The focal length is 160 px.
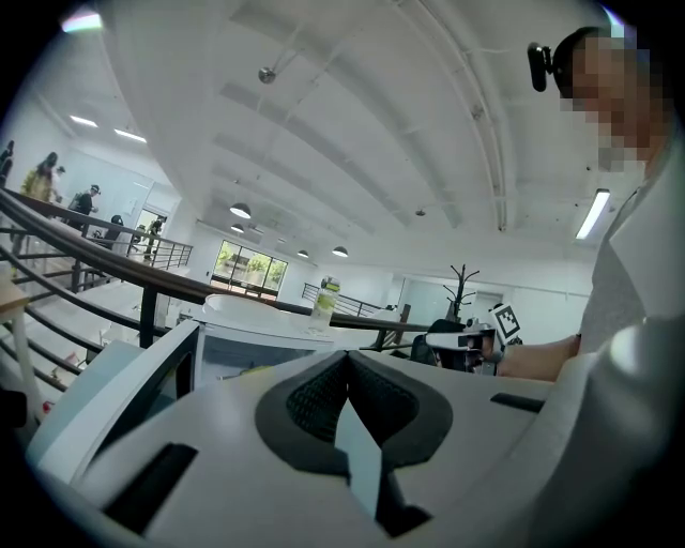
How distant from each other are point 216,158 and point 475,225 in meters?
6.701

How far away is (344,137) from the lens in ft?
7.753

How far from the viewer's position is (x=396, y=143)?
2.079 m

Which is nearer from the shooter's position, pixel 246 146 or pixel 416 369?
pixel 416 369

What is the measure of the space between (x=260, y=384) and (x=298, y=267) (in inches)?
269.06

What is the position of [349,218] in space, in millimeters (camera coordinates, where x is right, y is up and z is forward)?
(170, 1686, 4850)

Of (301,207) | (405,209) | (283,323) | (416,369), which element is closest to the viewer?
(416,369)

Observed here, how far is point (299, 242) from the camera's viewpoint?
6347mm

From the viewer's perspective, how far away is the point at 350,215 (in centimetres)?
487.4

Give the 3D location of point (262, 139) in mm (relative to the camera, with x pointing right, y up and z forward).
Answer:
(-1678, 2771, 2573)

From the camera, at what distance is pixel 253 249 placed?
19.563ft

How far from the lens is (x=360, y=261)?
19.079ft

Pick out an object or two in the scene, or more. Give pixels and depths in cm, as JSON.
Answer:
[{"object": "microwave", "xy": [256, 343], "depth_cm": 32.5}]

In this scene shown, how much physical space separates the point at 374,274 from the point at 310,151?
13.544 feet

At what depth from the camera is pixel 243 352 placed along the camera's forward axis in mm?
521

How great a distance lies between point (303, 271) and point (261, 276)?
172.0 centimetres

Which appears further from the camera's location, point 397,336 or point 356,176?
point 397,336

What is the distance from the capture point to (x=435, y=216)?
3.732 m
